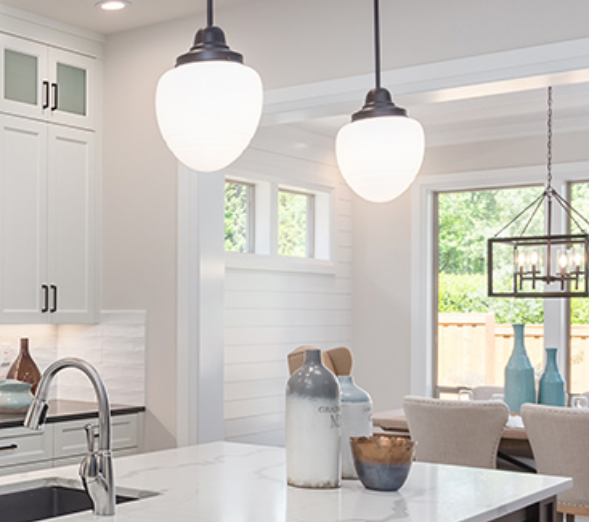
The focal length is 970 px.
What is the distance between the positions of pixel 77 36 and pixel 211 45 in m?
3.07

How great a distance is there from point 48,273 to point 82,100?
938mm

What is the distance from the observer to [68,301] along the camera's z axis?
16.2 ft

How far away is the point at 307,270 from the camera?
282 inches

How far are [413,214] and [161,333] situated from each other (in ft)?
10.0

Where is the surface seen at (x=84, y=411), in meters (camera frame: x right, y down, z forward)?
(-1.03, 0.74, 4.65)

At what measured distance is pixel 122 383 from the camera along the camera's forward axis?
5002 mm

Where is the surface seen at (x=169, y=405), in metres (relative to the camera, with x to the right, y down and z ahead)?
(-0.63, 0.73, 4.84)

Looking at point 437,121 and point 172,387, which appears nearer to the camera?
point 172,387

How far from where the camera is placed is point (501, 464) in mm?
5332

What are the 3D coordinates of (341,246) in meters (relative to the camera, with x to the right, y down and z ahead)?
(0.35, -0.10, 7.55)

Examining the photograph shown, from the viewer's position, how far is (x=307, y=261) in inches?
281

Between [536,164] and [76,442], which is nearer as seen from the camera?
[76,442]

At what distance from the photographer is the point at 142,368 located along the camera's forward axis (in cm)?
494

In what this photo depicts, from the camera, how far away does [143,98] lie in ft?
16.5

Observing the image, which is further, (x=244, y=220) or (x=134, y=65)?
(x=244, y=220)

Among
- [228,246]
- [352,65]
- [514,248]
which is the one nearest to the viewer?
[352,65]

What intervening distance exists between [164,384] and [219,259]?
696mm

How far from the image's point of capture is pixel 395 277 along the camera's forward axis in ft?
24.6

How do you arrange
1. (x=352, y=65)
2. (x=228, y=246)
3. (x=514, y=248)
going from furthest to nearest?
(x=228, y=246) → (x=514, y=248) → (x=352, y=65)

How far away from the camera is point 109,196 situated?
16.8ft

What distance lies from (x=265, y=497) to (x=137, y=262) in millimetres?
2767

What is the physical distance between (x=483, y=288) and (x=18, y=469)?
13.4ft
